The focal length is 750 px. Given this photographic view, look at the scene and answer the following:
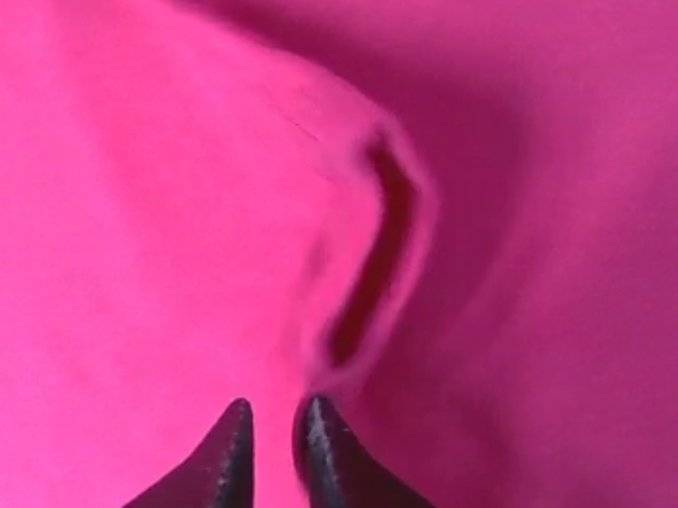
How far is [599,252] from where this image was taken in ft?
0.463

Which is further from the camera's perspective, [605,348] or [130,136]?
[130,136]

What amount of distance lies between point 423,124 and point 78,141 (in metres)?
0.083

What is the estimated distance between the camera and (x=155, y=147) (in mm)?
168

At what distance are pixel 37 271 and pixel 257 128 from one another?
7.4cm

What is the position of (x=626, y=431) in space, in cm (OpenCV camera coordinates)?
(5.6, 3.5, 14.6)

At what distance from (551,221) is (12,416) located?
15.5 cm

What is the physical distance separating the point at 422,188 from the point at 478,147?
1.3 centimetres

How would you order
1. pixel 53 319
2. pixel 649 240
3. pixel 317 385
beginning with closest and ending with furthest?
pixel 649 240
pixel 317 385
pixel 53 319

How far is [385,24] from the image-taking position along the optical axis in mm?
145

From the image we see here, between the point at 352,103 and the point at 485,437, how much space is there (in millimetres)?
73

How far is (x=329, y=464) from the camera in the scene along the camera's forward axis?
0.105 metres

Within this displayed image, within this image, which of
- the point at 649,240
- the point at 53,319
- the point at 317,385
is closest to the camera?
the point at 649,240

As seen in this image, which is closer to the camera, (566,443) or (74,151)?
(566,443)

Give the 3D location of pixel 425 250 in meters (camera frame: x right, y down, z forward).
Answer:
(0.017, -0.001, 0.148)

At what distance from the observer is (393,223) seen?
5.90 inches

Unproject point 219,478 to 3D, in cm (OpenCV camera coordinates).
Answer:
(-1.6, 3.0, 9.8)

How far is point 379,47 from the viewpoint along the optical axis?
146 millimetres

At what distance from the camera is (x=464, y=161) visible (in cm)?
14.4

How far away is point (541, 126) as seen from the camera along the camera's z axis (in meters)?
0.140

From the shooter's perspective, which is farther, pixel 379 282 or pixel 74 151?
pixel 74 151

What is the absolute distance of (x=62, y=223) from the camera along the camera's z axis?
0.182m

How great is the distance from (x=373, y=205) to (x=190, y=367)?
0.210 ft
